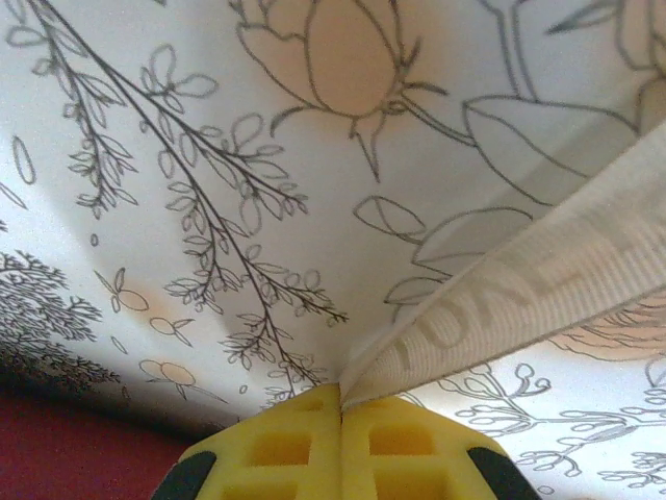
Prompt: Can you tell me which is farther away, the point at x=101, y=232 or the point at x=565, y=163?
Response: The point at x=101, y=232.

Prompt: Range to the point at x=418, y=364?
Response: 73 millimetres.

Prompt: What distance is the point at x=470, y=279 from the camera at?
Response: 62 millimetres.

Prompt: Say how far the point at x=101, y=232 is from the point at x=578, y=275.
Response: 76 millimetres.

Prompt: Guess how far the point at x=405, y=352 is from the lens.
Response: 74 millimetres.

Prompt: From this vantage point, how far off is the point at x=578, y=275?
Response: 55 millimetres.

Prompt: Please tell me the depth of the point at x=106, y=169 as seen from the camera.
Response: 60 millimetres.

